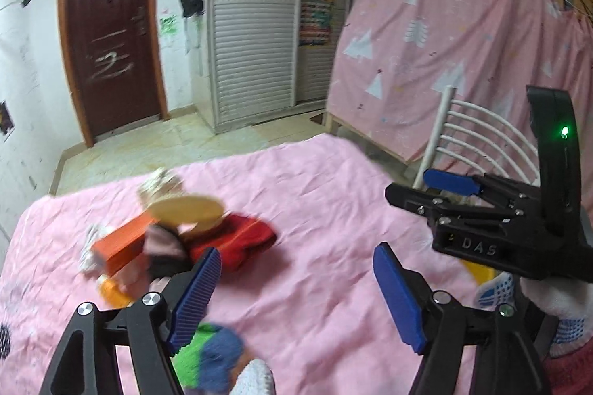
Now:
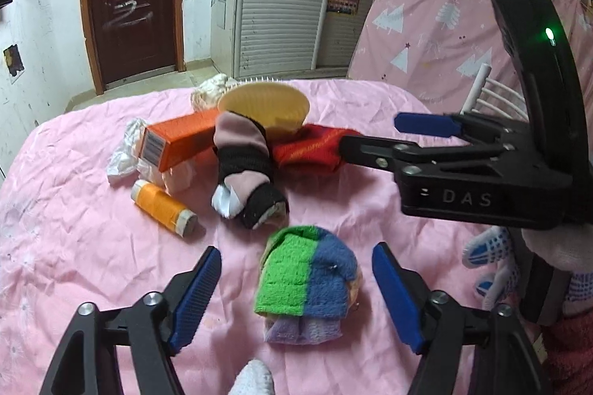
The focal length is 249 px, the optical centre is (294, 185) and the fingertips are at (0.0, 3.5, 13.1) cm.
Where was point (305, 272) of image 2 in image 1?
[197, 360]
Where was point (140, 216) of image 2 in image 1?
[104, 304]
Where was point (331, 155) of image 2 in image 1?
[233, 257]
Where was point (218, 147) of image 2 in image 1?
[147, 255]
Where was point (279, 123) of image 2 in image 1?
[199, 223]
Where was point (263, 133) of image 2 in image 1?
[181, 239]
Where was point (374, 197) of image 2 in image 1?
[284, 285]
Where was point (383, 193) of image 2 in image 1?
[293, 279]
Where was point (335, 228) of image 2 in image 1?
[238, 319]
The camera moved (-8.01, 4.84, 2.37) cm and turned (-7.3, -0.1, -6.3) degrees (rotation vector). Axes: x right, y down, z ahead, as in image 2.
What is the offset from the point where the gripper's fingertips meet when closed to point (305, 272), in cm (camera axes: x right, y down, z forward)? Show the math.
Same point in image 1: (197, 360)
Lens distortion: too large to triangulate
Estimated depth ≈ 11.2 cm
Right of the camera ≈ 0.5 cm
Down from the camera ≈ 4.1 cm
Offset = (right, down, depth) - fingertips = (0.5, 4.1, 11.2) - (0.0, 3.5, 13.1) = (0.5, 0.6, -1.9) cm
If I closed now, would that point be between the fingertips? yes
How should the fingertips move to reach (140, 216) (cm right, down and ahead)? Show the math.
Same point in image 1: (104, 304)
Lens distortion: too large to triangulate
Estimated depth ≈ 15.3 cm
Right of the camera ≈ -11.1 cm
Down from the camera ≈ 2.2 cm
Offset = (right, down, depth) - fingertips = (-11.1, 2.2, 15.3) - (0.0, 3.5, 13.1) = (-11.1, -1.3, 2.2) cm
If I closed now, would that point be between the fingertips? no
